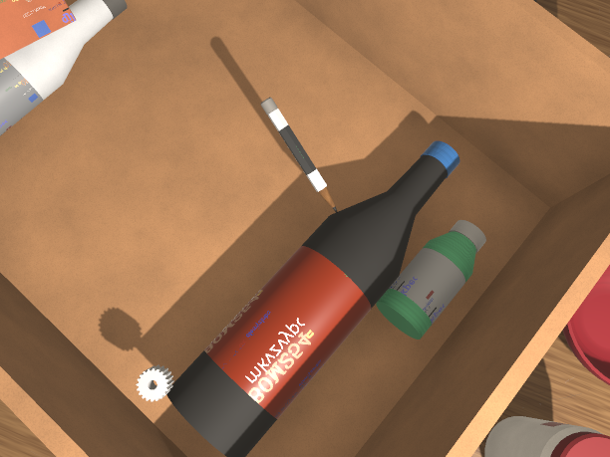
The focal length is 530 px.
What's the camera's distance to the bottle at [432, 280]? about 42.8 cm
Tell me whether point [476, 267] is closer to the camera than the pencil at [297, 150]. no
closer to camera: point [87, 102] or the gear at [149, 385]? the gear at [149, 385]
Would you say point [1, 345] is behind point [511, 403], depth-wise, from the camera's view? no
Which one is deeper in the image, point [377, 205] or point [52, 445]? point [377, 205]
